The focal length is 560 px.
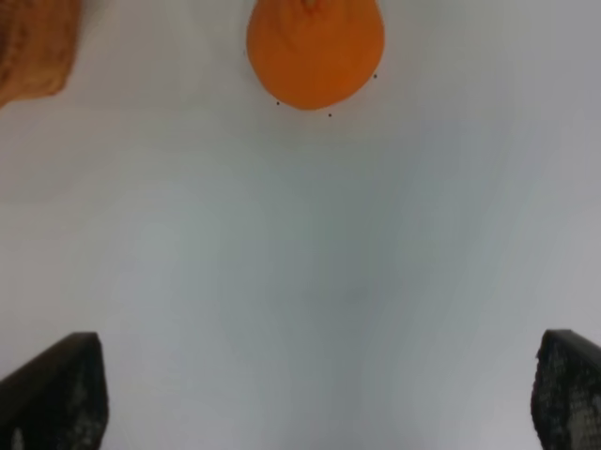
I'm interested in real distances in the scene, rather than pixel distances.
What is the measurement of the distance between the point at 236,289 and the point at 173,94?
0.14m

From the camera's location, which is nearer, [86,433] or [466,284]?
[86,433]

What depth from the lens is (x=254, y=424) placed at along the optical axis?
1.215 ft

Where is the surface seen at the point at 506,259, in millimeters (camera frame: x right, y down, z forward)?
(131, 19, 358)

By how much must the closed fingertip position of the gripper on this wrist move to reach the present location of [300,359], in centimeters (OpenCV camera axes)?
(-0.3, 5.5, 25.0)

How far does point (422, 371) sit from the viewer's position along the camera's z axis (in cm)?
35.9

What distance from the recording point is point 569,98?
364mm

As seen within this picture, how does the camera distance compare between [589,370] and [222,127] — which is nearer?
[589,370]

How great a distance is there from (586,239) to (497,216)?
5.4 centimetres

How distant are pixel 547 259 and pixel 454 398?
105mm

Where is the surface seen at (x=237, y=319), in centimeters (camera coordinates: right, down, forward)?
(-4.1, 6.0, 37.7)

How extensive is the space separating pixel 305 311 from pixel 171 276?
0.10 meters

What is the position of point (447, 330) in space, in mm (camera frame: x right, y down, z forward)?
(94, 64, 359)

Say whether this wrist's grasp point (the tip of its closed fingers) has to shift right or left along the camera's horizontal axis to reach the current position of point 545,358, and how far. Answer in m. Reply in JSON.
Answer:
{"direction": "right", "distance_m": 0.046}

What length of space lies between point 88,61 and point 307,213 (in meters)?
0.19

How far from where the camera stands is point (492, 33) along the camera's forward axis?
374 millimetres

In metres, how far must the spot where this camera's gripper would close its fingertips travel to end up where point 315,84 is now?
0.24

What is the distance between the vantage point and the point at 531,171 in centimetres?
36.2

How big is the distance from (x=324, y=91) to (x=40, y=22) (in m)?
0.17

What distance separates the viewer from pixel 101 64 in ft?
1.33

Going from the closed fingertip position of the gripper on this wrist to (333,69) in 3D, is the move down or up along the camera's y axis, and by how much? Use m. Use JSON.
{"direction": "up", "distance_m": 0.123}

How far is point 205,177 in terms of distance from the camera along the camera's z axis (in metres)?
0.39

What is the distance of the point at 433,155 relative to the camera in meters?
0.37

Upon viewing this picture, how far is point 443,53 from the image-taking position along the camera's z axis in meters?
0.38

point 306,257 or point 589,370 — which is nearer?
point 589,370
